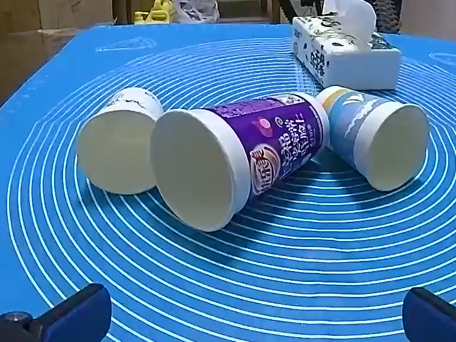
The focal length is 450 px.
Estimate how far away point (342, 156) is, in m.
0.342
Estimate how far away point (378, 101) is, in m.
0.328
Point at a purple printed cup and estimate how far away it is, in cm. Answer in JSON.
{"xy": [220, 157], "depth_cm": 26.2}
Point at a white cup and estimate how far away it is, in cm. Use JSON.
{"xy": [113, 138], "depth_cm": 30.5}
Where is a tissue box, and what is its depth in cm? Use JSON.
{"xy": [327, 51], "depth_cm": 46.5}
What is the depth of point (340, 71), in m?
0.471
